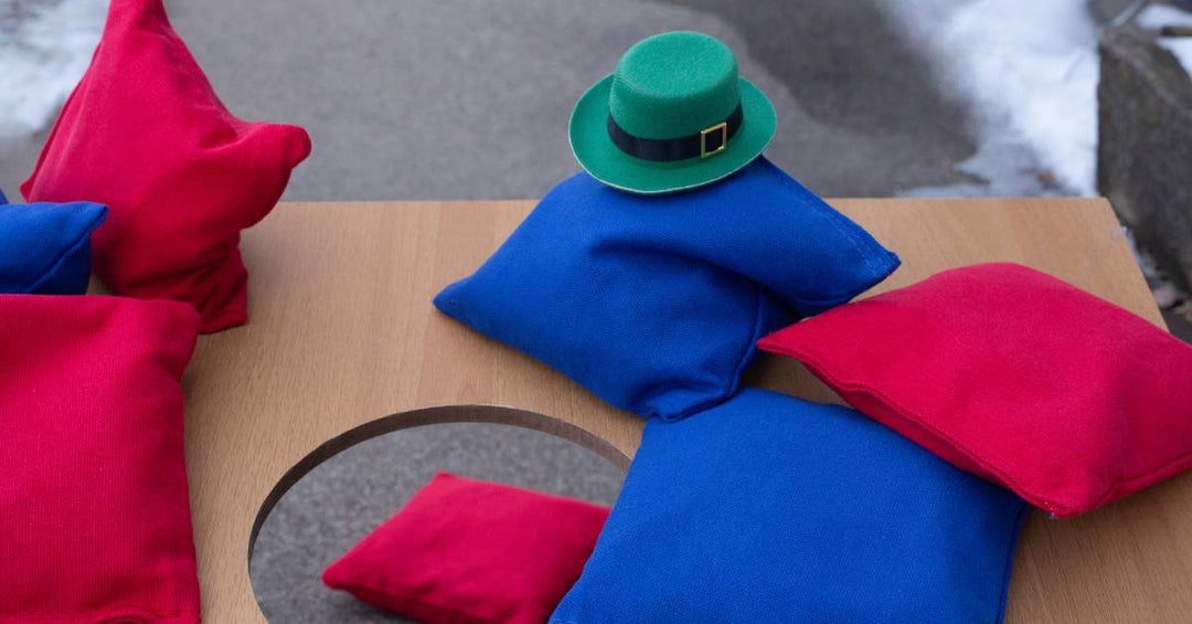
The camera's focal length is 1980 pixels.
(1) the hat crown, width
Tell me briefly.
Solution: Around 6 cm across.
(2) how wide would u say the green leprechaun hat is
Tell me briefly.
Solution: roughly 8 cm
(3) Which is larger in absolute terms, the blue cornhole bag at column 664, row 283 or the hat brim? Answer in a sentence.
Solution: That's the blue cornhole bag.
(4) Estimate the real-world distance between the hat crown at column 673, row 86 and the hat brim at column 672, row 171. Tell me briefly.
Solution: roughly 4 cm
